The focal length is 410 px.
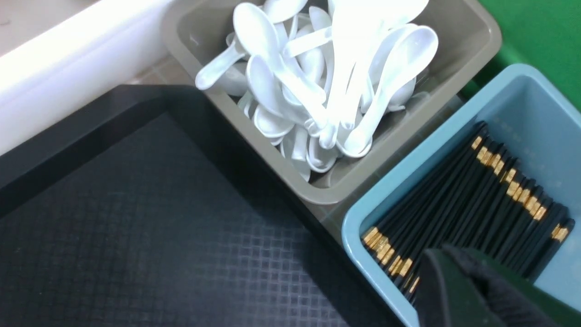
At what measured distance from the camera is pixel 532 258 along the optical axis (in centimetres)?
46.5

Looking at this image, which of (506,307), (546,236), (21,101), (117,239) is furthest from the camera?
(546,236)

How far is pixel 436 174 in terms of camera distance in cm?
48.0

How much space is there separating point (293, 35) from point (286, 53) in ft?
0.142

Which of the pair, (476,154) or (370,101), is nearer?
(370,101)

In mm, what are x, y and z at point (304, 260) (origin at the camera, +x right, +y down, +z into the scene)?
(14, 99, 422)

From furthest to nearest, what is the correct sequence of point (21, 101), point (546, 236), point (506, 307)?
1. point (546, 236)
2. point (21, 101)
3. point (506, 307)

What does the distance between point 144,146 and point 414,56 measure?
0.288 metres

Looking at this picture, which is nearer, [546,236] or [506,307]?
[506,307]

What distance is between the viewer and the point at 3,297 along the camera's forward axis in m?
0.360

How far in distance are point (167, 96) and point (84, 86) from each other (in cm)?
7.8

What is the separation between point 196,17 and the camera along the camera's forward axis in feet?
1.307

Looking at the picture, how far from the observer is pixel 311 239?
1.407 ft

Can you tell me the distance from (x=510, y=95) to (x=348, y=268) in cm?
27.4

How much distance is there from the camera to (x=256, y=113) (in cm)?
39.7

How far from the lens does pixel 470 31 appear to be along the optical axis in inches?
18.29

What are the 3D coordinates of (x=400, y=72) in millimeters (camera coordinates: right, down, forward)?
(111, -92, 419)

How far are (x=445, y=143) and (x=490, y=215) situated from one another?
13.3 centimetres

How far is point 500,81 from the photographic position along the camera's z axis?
17.37 inches

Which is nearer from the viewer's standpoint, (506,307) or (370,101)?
(506,307)

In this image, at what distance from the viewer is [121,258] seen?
0.388 m

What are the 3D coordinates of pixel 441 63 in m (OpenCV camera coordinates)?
(0.178, -0.118, 0.491)

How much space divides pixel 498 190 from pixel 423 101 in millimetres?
161
